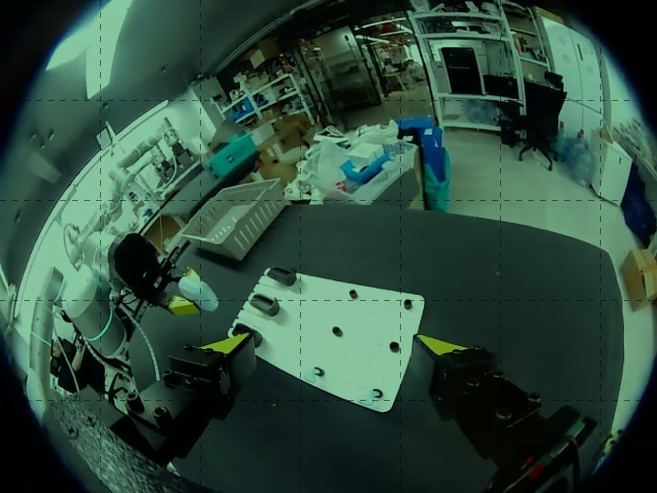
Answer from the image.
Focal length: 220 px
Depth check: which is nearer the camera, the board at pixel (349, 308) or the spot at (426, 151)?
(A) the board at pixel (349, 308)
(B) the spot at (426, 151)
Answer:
A
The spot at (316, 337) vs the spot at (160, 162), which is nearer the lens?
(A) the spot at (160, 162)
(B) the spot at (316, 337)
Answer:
B
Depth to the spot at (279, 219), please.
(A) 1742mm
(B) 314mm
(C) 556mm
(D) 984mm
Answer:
C
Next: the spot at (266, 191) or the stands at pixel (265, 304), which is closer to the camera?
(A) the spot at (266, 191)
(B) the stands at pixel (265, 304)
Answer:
B
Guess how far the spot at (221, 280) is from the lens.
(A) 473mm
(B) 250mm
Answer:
A
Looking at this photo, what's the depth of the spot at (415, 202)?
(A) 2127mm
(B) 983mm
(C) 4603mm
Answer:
B
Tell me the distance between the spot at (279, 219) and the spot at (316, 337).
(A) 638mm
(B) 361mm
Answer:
B
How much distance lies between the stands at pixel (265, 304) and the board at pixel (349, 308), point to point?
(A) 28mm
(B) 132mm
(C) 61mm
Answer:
B
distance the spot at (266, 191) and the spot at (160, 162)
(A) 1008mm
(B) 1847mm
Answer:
B
